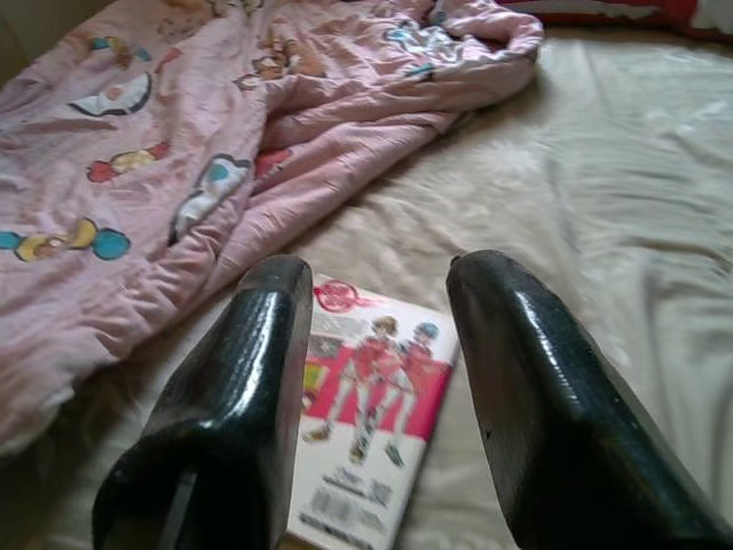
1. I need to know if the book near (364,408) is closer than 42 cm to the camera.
yes
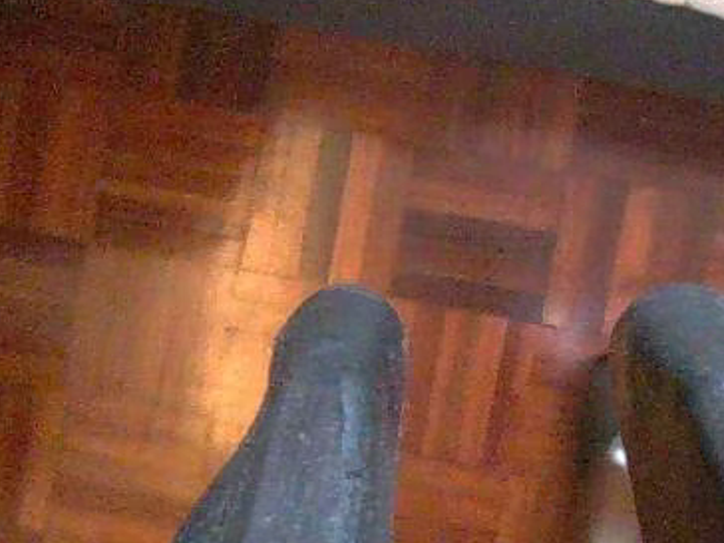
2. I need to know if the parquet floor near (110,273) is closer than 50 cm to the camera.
no
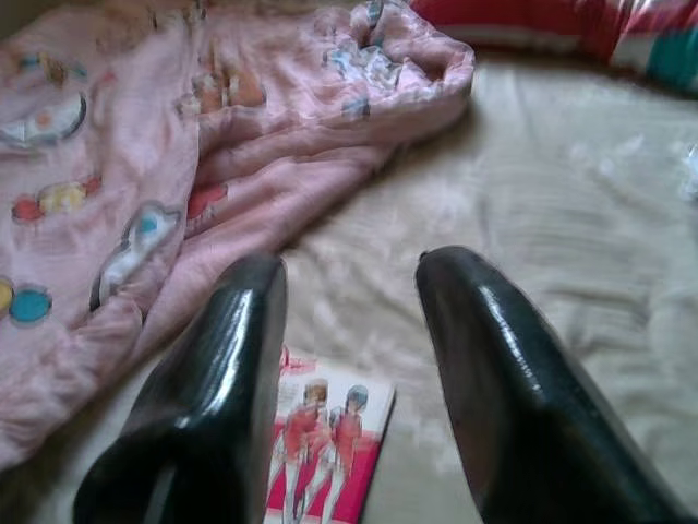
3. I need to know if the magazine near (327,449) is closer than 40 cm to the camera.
yes
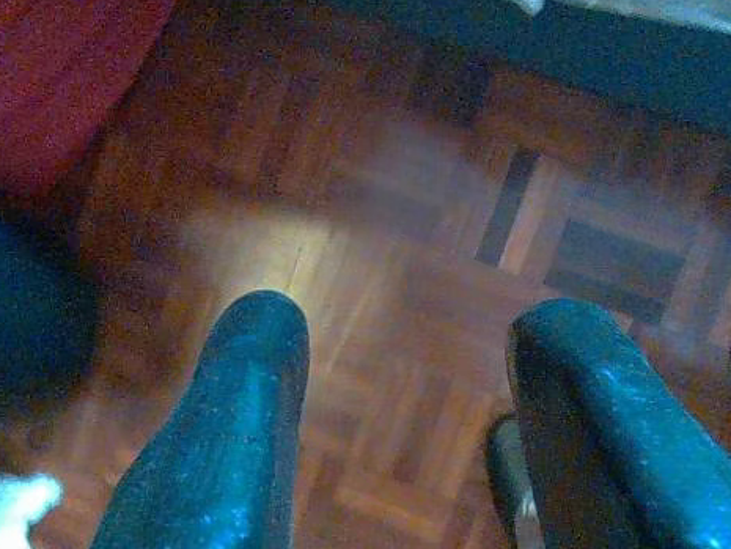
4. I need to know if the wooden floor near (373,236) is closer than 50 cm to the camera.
no
